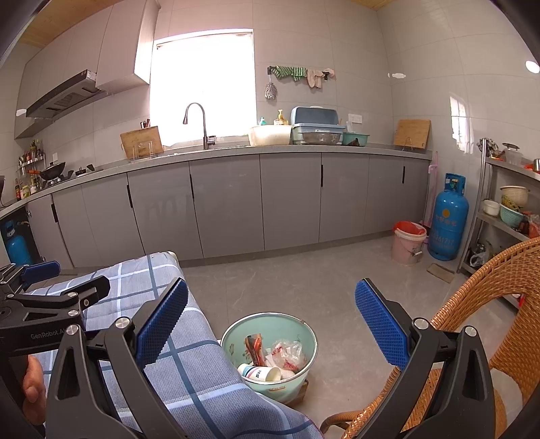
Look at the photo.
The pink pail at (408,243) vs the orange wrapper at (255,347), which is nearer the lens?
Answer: the orange wrapper
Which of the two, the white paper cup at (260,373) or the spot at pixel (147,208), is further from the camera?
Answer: the spot at pixel (147,208)
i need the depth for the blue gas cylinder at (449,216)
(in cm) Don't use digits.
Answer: one hundred ten centimetres
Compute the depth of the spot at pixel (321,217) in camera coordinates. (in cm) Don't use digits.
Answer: one hundred forty-four centimetres
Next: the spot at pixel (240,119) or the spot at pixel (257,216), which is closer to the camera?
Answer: the spot at pixel (257,216)
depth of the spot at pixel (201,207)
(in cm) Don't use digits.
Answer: one hundred twenty-four centimetres
